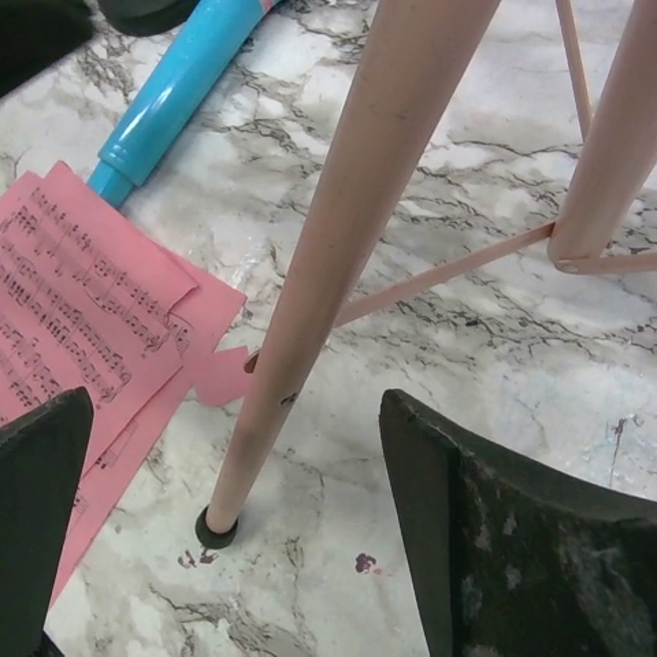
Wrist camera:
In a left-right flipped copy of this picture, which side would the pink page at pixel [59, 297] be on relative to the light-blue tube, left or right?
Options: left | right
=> right
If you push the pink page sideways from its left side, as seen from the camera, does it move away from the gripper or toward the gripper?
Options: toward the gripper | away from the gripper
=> toward the gripper
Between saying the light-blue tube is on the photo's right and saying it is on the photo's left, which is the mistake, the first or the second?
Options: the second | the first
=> the first
